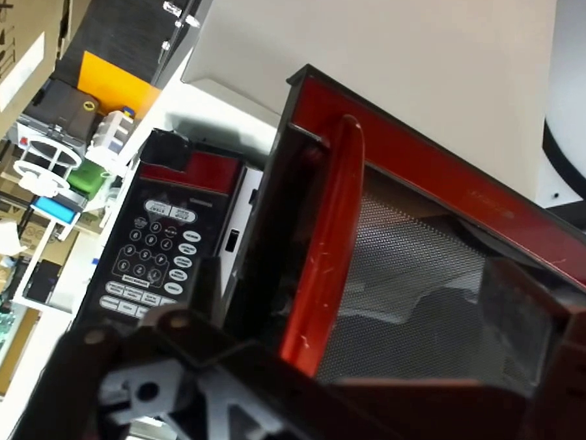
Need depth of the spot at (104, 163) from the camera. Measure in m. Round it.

2.8 m

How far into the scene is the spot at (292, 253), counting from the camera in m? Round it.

0.3 m

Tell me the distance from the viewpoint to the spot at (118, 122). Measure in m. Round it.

2.7 m

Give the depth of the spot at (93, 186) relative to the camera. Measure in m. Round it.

2.9 m

